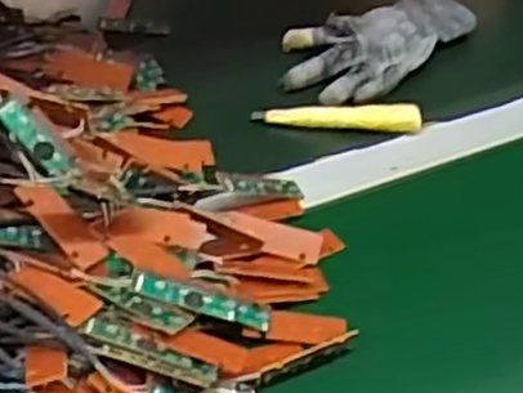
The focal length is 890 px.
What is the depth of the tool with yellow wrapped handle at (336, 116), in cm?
65.0
